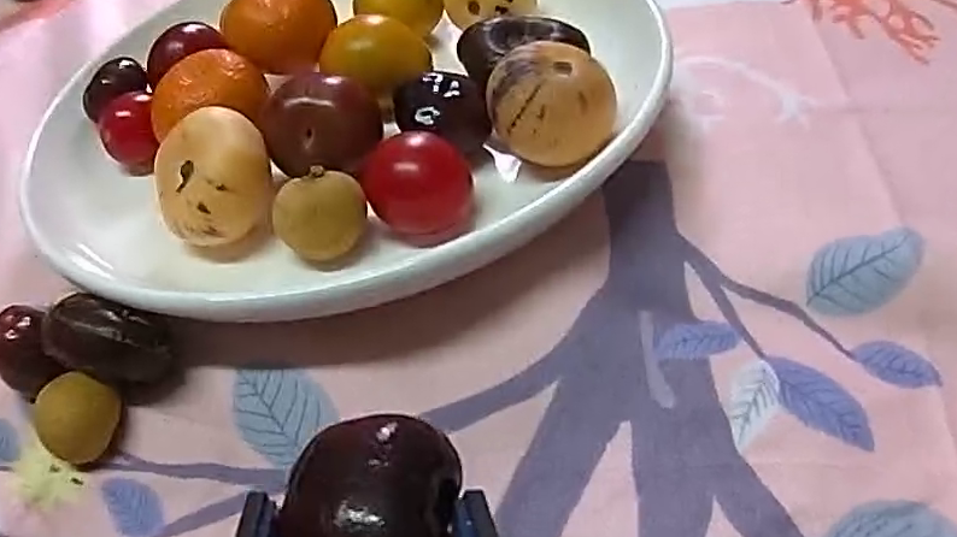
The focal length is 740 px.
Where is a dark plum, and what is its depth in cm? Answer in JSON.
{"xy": [370, 530], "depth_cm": 11.3}
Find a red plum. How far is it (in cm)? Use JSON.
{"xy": [15, 342], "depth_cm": 22.2}
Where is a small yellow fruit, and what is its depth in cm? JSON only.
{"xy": [76, 418], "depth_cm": 20.2}
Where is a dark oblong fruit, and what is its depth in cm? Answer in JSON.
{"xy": [111, 336], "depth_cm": 20.4}
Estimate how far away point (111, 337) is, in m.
0.203
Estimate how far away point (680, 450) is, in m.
0.170
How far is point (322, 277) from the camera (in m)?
0.232
